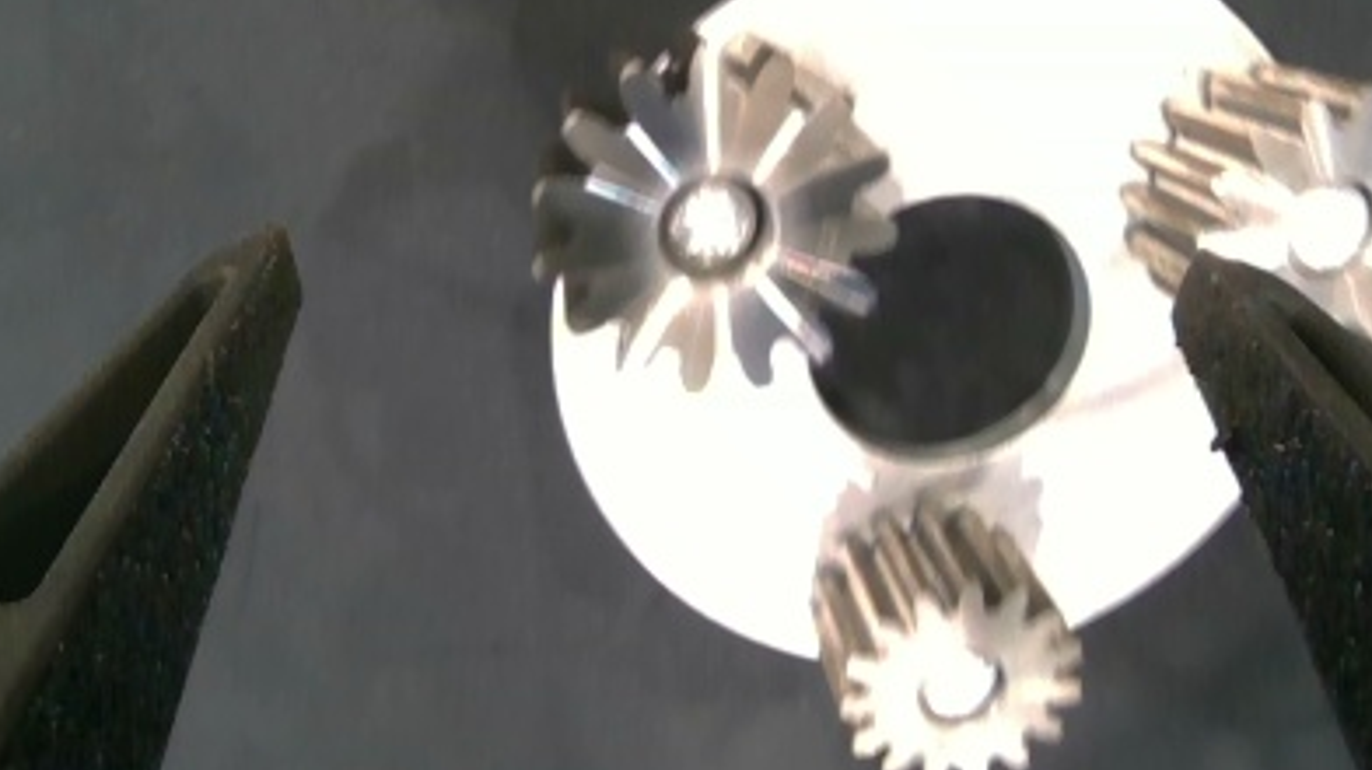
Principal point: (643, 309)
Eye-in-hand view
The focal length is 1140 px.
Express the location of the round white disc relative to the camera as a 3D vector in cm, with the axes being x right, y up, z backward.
[5.7, 4.4, -17.9]
